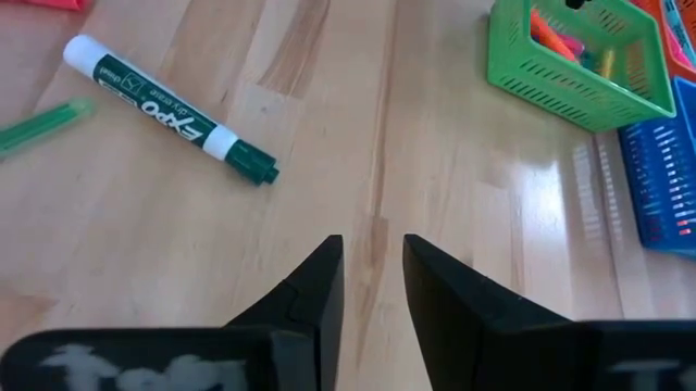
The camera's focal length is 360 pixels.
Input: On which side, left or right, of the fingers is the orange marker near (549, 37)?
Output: right
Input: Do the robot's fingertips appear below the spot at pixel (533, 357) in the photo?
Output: no
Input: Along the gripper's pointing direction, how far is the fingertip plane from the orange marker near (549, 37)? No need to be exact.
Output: about 25 cm
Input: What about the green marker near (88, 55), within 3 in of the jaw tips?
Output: no
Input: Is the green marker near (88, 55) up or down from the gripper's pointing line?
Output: up
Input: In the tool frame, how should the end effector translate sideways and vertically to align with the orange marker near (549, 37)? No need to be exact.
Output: right by 17 cm / up by 7 cm
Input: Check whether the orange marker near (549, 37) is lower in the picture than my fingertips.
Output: no
